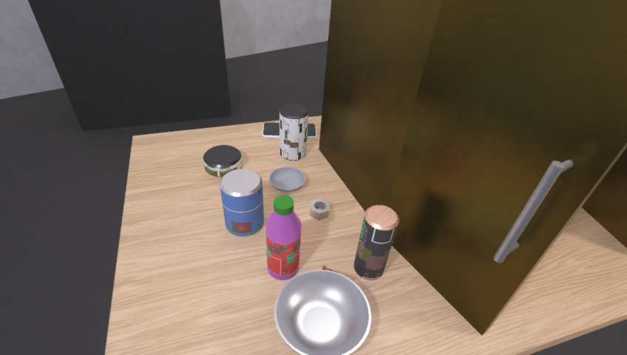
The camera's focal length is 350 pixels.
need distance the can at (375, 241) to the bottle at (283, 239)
About 0.14 m.
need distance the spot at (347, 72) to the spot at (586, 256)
About 0.58 m.
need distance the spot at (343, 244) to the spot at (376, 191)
About 0.12 m.
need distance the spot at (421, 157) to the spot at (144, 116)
About 1.88 m.
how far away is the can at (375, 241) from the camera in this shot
Roughly 0.54 m from the viewpoint.
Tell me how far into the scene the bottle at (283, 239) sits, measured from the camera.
0.53 m or so.
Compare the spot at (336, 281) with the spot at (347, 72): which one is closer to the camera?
The spot at (336, 281) is nearer.
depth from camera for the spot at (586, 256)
It's 0.67 m away.
